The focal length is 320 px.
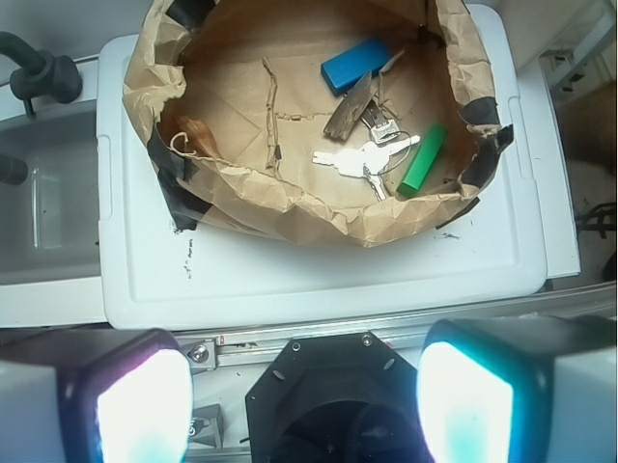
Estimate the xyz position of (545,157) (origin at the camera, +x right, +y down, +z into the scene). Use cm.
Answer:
(24.3, -7.6, 29.0)

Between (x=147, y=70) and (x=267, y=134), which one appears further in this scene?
(x=267, y=134)

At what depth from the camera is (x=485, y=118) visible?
0.185 m

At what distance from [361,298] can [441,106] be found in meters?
0.192

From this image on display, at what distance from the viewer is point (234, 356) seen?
0.919 ft

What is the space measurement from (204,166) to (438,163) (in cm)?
19.6

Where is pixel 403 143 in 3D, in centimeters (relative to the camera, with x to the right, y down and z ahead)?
(10.1, -8.6, 29.0)

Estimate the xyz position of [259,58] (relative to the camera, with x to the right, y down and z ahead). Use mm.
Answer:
(-33, -171, 299)

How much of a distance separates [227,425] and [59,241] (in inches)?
9.30

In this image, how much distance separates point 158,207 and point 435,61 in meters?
0.289

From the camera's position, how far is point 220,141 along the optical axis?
29.3cm

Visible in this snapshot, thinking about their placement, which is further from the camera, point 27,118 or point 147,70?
point 27,118

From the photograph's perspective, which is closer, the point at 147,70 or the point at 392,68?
the point at 147,70

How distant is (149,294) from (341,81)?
10.30 inches

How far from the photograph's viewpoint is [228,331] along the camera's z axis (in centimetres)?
28.4

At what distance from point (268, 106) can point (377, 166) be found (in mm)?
115

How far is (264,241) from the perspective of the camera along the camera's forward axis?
0.288 m

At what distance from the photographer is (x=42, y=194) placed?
301 mm

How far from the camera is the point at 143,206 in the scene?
29.3cm

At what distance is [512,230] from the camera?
0.286 m

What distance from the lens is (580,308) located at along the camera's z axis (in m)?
0.281
